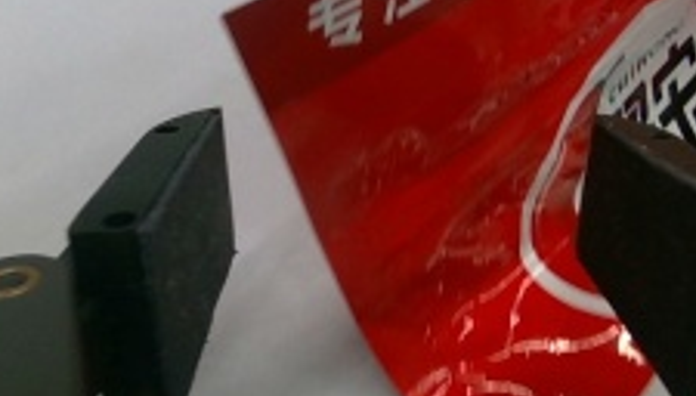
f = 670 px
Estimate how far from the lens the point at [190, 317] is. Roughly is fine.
8 centimetres
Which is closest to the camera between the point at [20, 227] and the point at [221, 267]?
the point at [221, 267]
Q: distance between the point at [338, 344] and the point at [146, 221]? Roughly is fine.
6 centimetres
